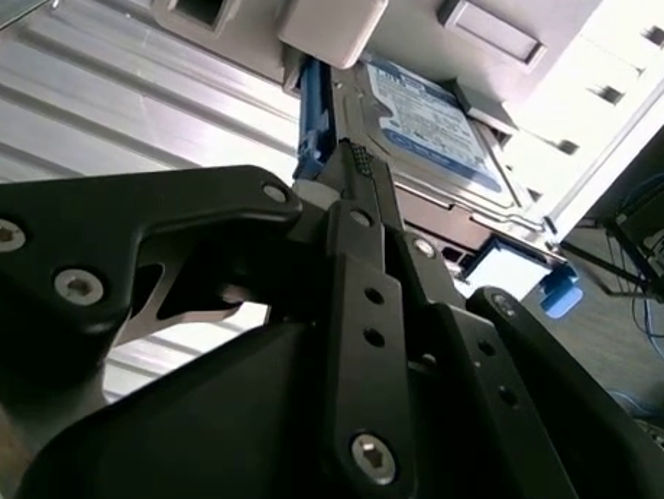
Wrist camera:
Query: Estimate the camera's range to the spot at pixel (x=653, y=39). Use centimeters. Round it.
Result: The z-distance from the camera to the spot at pixel (x=653, y=39) is 33cm.
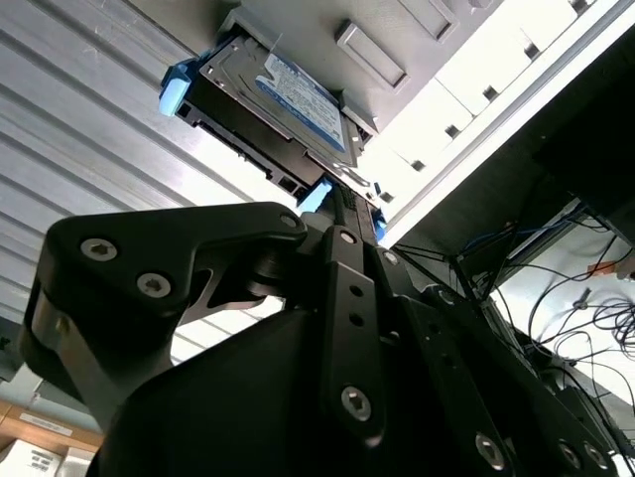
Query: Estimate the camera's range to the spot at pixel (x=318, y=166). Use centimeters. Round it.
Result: The z-distance from the camera to the spot at pixel (x=318, y=166) is 18cm.
